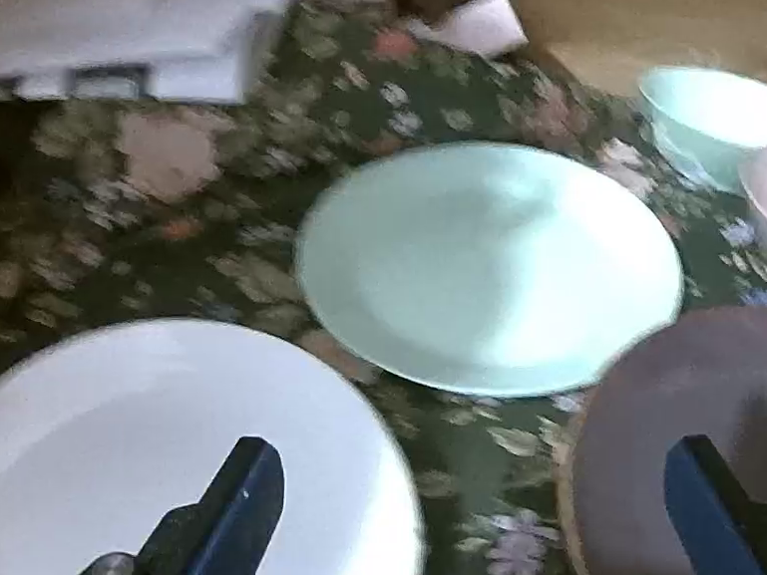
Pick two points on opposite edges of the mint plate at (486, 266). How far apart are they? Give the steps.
True span: about 18.5 cm
Edges: (297, 250), (684, 289)
Span in the image = sqrt((684 - 297)^2 + (289 - 250)^2) = 389 px
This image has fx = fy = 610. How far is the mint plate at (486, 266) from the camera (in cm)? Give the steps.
Depth = focal length * true span / span in the image = 610 * 18.5 / 389 = 29.0 cm
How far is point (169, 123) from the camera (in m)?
0.27
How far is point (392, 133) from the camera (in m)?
0.33
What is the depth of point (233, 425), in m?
0.21
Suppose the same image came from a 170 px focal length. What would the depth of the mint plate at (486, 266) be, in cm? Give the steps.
Depth = focal length * true span / span in the image = 170 * 18.5 / 389 = 8.1 cm
